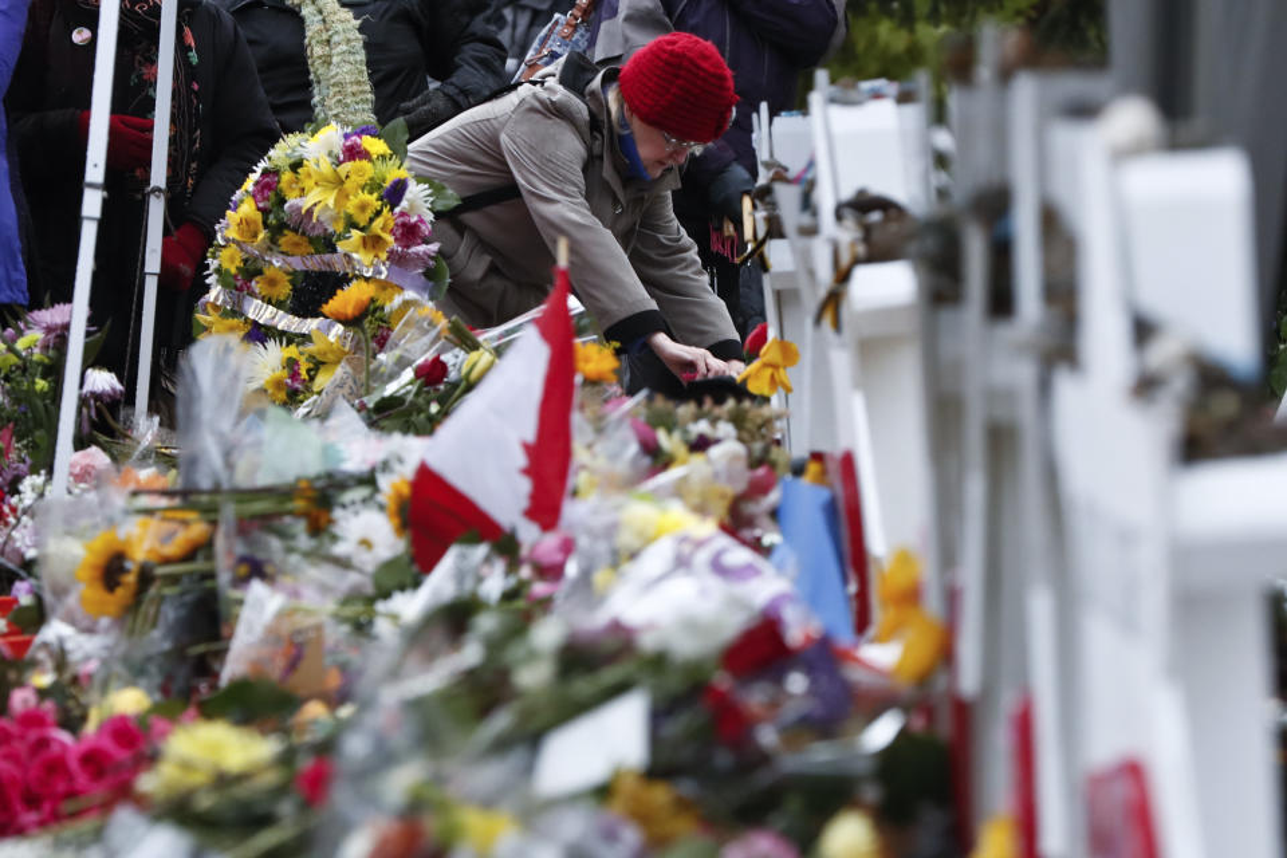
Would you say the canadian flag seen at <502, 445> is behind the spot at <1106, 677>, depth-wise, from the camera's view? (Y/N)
Y
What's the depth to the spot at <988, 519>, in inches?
The depth is 112.3 in.
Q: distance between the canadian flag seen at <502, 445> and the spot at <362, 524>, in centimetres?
Roughly 25.6 cm.
